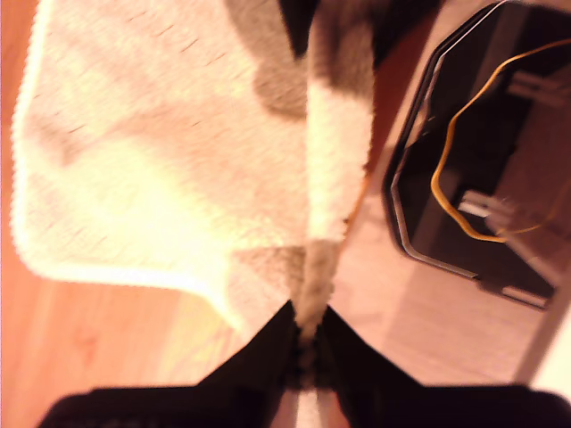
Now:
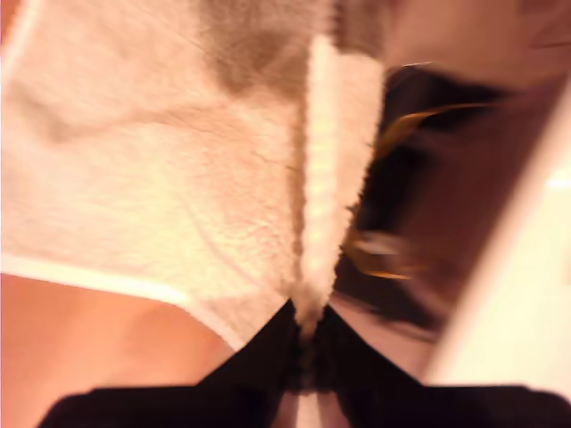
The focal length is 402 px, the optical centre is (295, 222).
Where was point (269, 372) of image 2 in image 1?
on the gripper
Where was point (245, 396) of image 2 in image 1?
on the gripper
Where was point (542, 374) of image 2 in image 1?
out of view
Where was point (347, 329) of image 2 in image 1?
on the gripper
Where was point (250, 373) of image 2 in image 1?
on the gripper
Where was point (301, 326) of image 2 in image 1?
on the gripper
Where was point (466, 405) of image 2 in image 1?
on the gripper
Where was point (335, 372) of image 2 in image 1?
on the gripper
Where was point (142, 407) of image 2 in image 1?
on the gripper
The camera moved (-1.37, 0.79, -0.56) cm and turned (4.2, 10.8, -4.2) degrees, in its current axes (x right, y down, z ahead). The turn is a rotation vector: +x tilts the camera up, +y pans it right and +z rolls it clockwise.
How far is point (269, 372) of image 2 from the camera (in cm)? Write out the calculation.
Match in image 1: it moves with the camera, so can't triangulate
Depth by eye ≈ 8.4 cm
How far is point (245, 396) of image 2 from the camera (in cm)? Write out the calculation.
Match in image 1: it moves with the camera, so can't triangulate
Depth by eye ≈ 6.1 cm
